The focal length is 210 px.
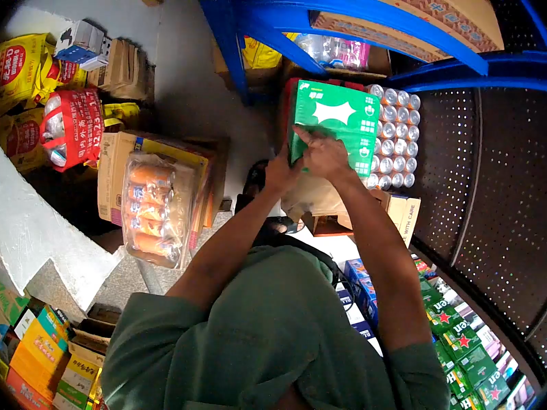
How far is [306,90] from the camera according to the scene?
44.0 cm

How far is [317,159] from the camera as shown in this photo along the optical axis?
40.6cm

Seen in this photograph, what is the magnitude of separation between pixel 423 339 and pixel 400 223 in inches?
18.95

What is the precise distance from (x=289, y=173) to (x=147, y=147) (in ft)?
1.43

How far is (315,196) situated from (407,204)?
13.01 inches

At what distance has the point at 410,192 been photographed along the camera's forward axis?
658 millimetres

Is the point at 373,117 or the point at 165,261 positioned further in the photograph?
the point at 165,261

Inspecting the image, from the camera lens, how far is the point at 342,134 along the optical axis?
48.9 cm

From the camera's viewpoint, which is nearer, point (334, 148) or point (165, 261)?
point (334, 148)

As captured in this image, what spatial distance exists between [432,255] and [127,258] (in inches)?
47.92

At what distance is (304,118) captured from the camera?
0.47m

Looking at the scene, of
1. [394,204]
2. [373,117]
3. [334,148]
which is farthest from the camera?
[394,204]

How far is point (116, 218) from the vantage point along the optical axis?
699mm

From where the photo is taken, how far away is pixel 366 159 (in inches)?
20.44

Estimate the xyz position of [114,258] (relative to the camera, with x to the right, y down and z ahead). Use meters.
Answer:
(-0.639, 0.216, 0.654)

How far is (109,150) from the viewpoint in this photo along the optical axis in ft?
1.95

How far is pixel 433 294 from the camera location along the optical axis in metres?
1.04

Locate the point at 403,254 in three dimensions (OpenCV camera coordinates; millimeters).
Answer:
(203, 77, 281)

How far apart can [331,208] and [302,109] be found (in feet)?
0.91

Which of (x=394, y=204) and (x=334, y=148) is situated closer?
(x=334, y=148)

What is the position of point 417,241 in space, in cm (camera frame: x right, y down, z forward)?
(54.0, 13.9, 65.1)

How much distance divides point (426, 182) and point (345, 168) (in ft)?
1.49

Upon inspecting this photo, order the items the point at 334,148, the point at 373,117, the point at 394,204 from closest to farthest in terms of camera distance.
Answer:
the point at 334,148
the point at 373,117
the point at 394,204
